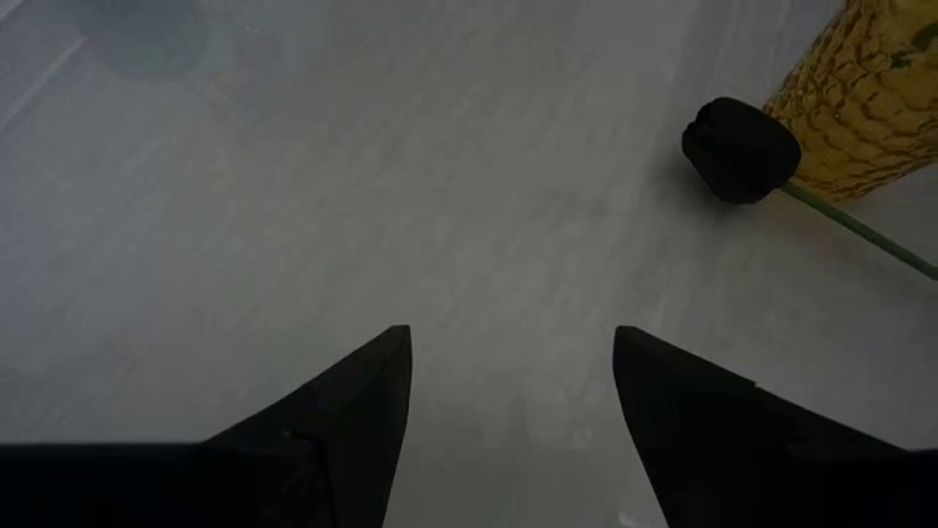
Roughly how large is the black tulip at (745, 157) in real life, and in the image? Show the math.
True size ≈ 4.3 cm
Endpoints: (695, 117), (781, 186)
Size in the image = √((781 - 695)² + (186 - 117)²) = 110 px
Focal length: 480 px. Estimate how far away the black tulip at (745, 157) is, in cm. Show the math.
Depth = focal length × true size / size in the image = 480 × 4.3 / 110 = 18.8 cm
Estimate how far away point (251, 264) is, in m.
0.189
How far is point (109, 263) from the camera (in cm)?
18.5
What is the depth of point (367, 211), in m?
0.201
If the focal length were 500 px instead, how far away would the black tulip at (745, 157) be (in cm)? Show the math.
Depth = focal length × true size / size in the image = 500 × 4.3 / 110 = 19.5 cm
